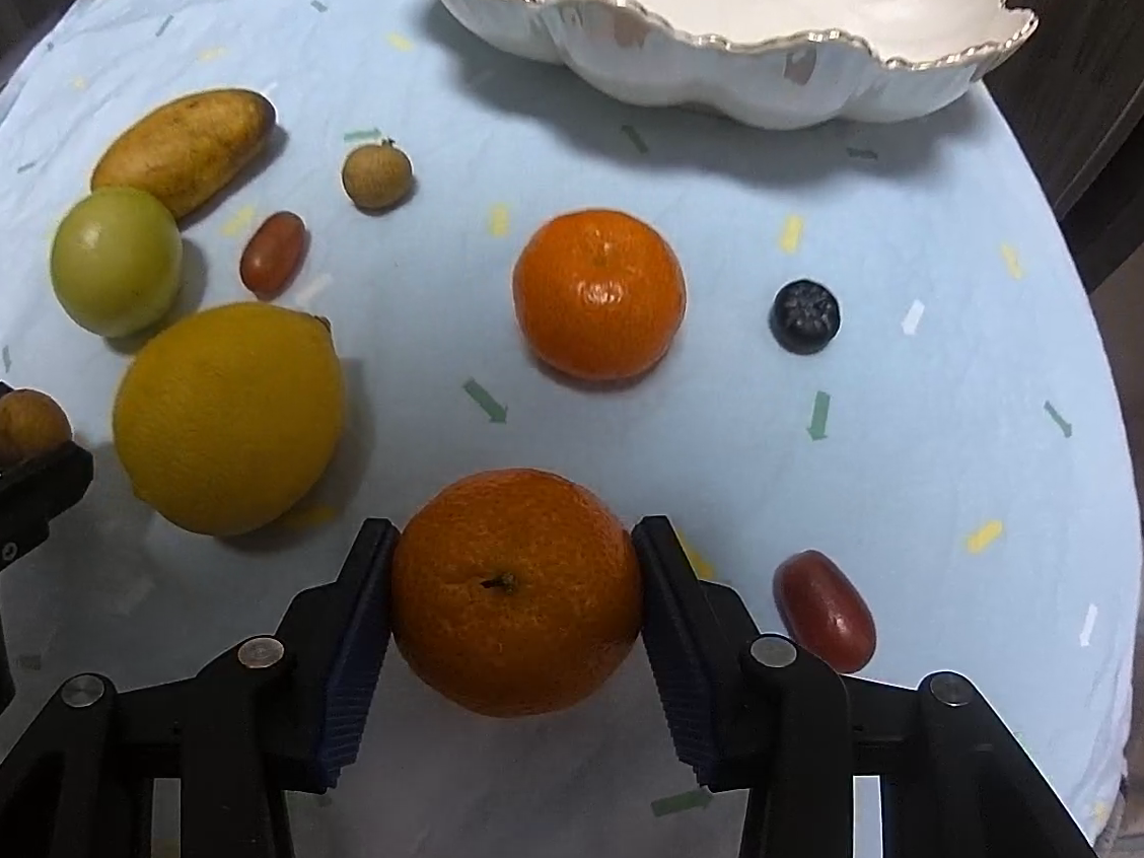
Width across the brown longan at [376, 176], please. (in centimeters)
I'd estimate 2.4 cm.
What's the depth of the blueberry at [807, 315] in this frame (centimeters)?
Maybe 16.4 cm.
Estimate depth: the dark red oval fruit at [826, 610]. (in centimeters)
Its depth is about 12.7 cm.
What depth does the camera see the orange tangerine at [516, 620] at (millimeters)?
Around 90 mm.
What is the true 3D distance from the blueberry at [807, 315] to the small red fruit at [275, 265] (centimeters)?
approx 16.0 cm
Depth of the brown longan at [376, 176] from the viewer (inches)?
I'd estimate 7.5 in.
